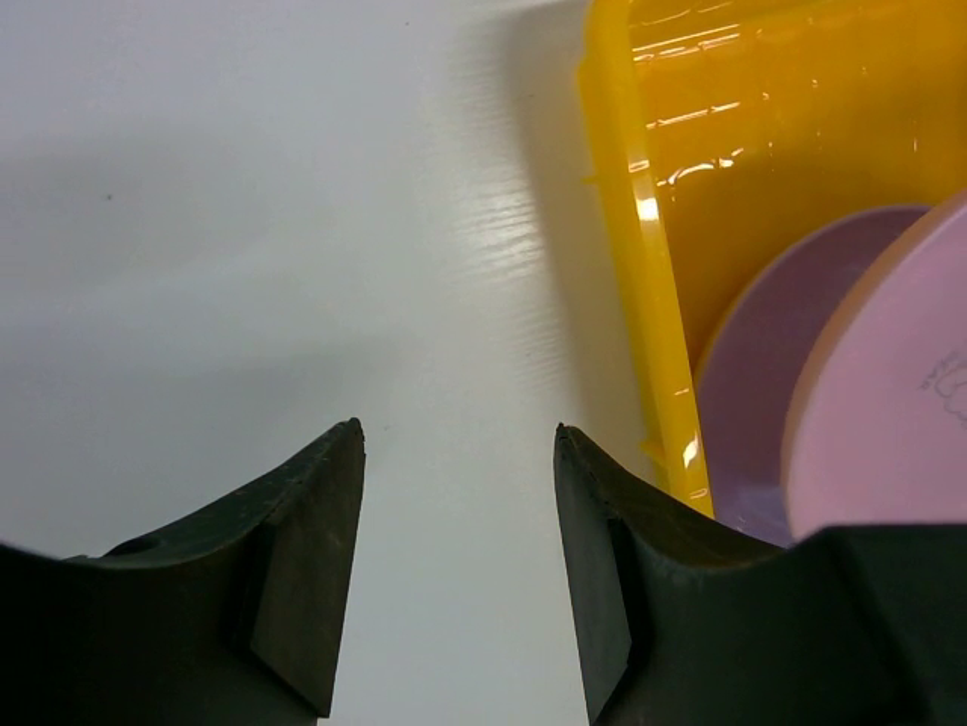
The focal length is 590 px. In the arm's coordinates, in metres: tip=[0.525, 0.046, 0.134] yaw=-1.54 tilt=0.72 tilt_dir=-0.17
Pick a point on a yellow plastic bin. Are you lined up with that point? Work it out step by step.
Yellow plastic bin: pixel (750, 121)
Spot straight below the gripper: (429, 363)
Gap right in the image ≈ 0.144 m
Gap up in the image ≈ 0.105 m
Image right, in the arm's axes = (cos(yaw), sin(yaw)) = (cos(-1.54), sin(-1.54)) = (0.031, -1.000)
Image up, in the arm's axes = (-sin(yaw), cos(yaw)) = (1.000, 0.031)
Move = gap right × image right + gap up × image up = 0.144 × (0.031, -1.000) + 0.105 × (1.000, 0.031) = (0.109, -0.141) m
Target = tip + move = (0.525, 0.046) + (0.109, -0.141) = (0.634, -0.095) m
Length of the move = √(0.109² + (-0.141)²) = 0.178 m
Lined up (within 0.02 m)? 0.178 ≥ 0.02, so no
